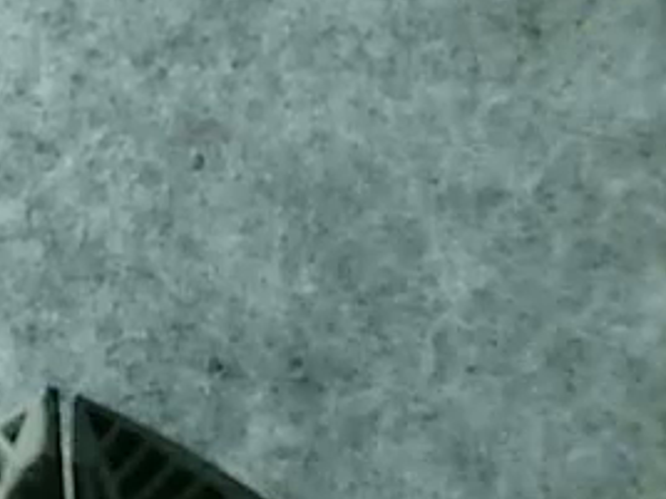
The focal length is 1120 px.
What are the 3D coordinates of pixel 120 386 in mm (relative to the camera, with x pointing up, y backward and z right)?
(-18, -146, -28)

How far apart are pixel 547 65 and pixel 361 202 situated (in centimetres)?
3.0

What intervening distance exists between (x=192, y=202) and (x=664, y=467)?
0.07m

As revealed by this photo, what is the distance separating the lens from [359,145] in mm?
150

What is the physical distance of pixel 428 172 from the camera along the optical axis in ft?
0.50

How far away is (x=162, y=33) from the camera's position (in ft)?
0.48

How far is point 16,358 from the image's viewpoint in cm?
14.4

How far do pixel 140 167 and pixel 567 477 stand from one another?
7.1 centimetres

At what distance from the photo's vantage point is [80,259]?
144 millimetres

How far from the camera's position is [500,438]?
0.507ft

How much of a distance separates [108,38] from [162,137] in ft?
0.05

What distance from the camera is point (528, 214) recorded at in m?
0.15

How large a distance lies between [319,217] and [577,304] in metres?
0.04

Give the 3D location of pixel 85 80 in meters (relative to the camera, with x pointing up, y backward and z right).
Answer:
(0.022, -0.144, -0.032)

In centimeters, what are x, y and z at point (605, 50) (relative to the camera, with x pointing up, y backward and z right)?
(2.6, -15.5, 3.5)

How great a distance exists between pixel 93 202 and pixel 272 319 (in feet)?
0.09

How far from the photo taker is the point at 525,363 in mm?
155

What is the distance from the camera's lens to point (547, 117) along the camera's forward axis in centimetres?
15.4
